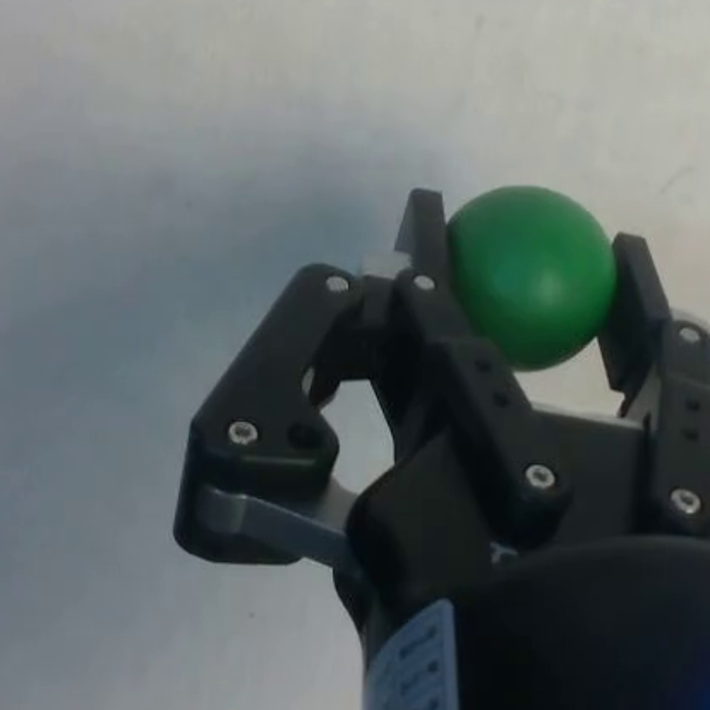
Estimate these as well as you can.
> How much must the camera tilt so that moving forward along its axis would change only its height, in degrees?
32
